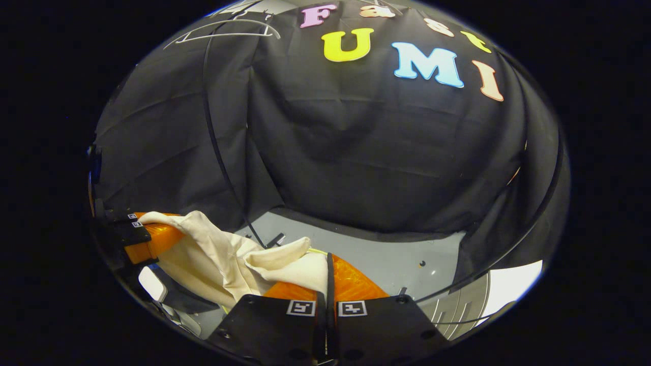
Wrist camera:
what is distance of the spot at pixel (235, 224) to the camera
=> roughly 954 mm
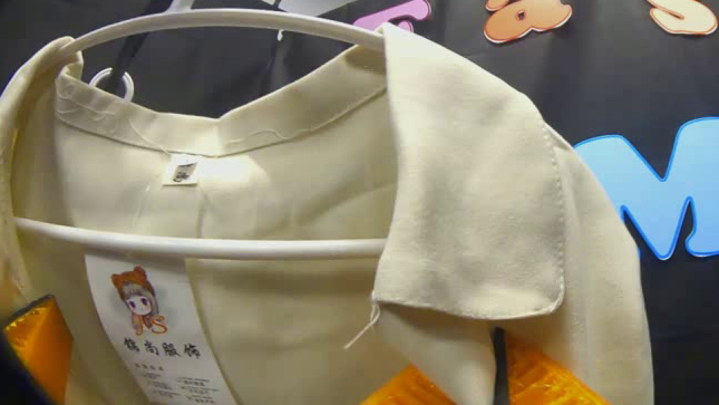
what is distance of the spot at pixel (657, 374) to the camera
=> roughly 387 mm
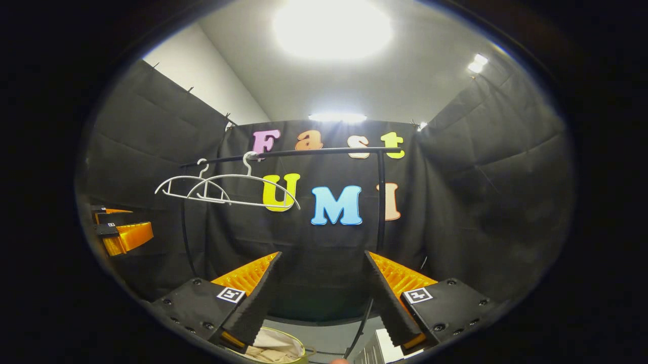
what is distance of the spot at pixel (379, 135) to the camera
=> roughly 1195 mm
